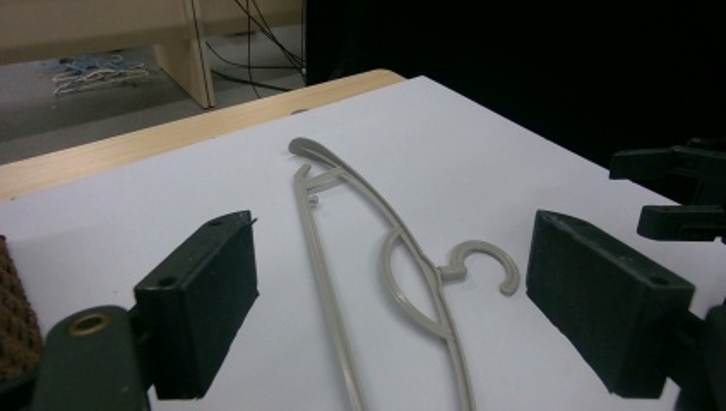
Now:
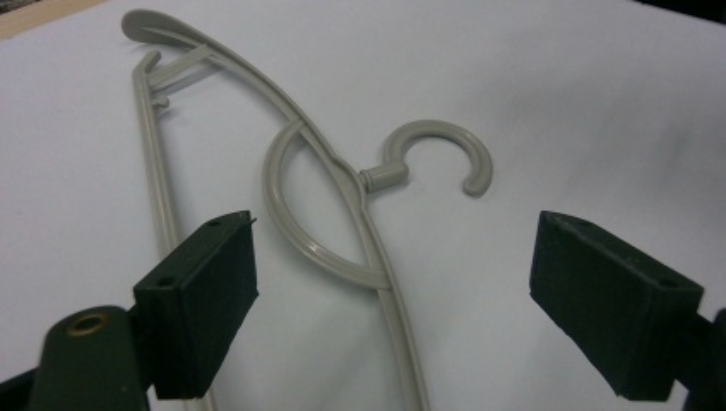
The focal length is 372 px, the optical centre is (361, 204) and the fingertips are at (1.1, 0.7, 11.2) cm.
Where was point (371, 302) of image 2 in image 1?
[442, 347]
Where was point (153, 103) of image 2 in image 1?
[309, 199]
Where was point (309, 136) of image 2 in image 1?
[406, 238]
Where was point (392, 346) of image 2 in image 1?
[455, 375]
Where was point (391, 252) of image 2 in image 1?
[455, 319]
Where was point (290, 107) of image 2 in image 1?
[394, 217]
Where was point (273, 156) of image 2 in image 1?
[385, 248]
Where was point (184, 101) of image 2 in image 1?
[324, 200]
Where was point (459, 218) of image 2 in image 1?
[498, 308]
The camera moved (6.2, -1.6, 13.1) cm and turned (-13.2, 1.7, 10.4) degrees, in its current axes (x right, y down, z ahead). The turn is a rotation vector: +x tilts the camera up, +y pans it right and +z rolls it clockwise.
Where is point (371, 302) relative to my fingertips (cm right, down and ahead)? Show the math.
In image 1: (442, 347)
Lens distortion: small
With the camera's turn undone = (442, 347) rotated by (13.2, -1.7, -10.4) degrees = (442, 240)
Parallax in x = 442 − 371 = 71 px
Pixels from centre = 442 − 361 = 81 px
Depth = (focal length × move right − pixels from centre × move ahead) ÷ parallax = (372 × 6.2 − 81 × 13.1) ÷ 71 = (2306.4 − 1061.1) ÷ 71 = 1245.3 ÷ 71 = 17.5 cm
Right of the camera = (x − centre x) × depth ÷ focal length = (371 − 361) × 17.5 ÷ 372 = 0.5 cm
Down from the camera = (y − centre y) × depth ÷ focal length = (302 − 204) × 17.5 ÷ 372 = 4.6 cm
From the fingertips = (right, down, depth) − fingertips = (0.5, 4.6, 17.5) − (1.1, 0.7, 11.2) = (-0.6, 3.9, 6.3) cm
Between the fingers? no
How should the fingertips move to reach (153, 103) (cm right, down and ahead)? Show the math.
In image 1: (309, 199)
Lens distortion: small
With the camera's turn undone = (309, 199) rotated by (13.2, -1.7, -10.4) degrees = (288, 123)
Parallax in x = 288 − 153 = 135 px
Pixels from centre = 288 − 361 = -73 px
Depth = (focal length × move right − pixels from centre × move ahead) ÷ parallax = (372 × 6.2 − (-73) × 13.1) ÷ 135 = (2306.4 − (-956.3)) ÷ 135 = 3262.7 ÷ 135 = 24.2 cm
Right of the camera ≈ -13.7 cm
Down from the camera ≈ -6.6 cm
From the fingertips = (right, down, depth) − fingertips = (-13.7, -6.6, 24.2) − (1.1, 0.7, 11.2) = (-14.8, -7.3, 13.0) cm
Between the fingers? no
